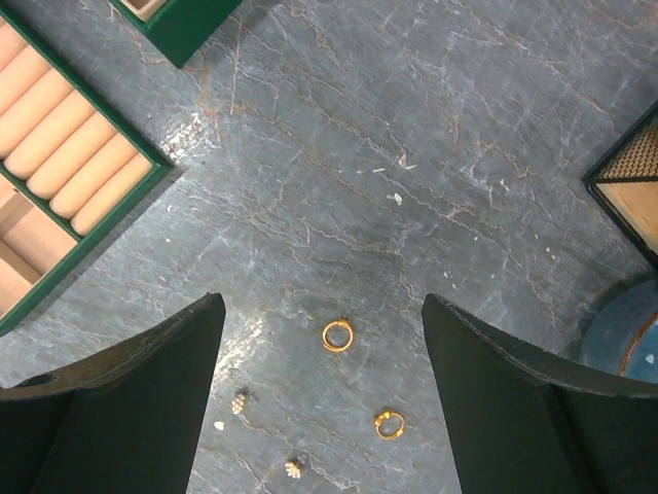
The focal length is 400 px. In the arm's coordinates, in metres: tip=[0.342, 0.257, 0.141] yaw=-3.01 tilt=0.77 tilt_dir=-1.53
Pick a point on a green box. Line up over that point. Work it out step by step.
Green box: pixel (89, 241)
Where the gripper would land: (306, 260)
Gap right in the picture ~ -0.134 m
Gap up in the picture ~ 0.016 m
Picture right, in the arm's axes = (cos(yaw), sin(yaw)) = (cos(-3.01), sin(-3.01)) = (-0.991, -0.131)
Picture up, in the arm's axes = (-sin(yaw), cos(yaw)) = (0.131, -0.991)
Move = gap right * picture right + gap up * picture up = -0.134 * (-0.991, -0.131) + 0.016 * (0.131, -0.991) = (0.135, 0.002) m
New position = tip + move = (0.342, 0.257) + (0.135, 0.002) = (0.477, 0.259) m
Distance to move = sqrt(0.135**2 + 0.002**2) = 0.135 m
Lined up already (within 0.02 m)? 0.135 >= 0.02, so no
